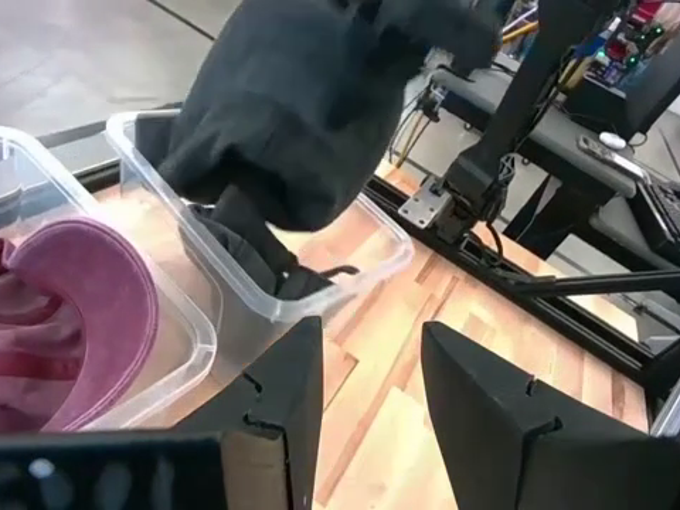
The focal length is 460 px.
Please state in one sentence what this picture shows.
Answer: The picture shows a gripper's two dark jaws above a wooden work surface, with clear plastic bins holding a maroon cap and dark fabric items nearby.
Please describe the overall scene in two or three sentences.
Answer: A wooden tabletop holds two clear plastic bins, one containing a maroon cap and the other located beneath a bulky black fabric item. The dark jaws of a gripper extend into view from the bottom of the image. Black metal framing and mechanical equipment run along the edge of the table, with a cluttered desk area in the background.
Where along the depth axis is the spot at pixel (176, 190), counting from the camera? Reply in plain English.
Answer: Its depth is about 0.429 meters.
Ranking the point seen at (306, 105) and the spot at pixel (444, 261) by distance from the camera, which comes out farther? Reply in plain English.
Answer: Looks like the spot at pixel (444, 261).
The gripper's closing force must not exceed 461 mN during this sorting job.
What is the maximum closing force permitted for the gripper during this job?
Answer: 461 mN
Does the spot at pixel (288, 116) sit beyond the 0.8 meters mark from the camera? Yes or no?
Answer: No
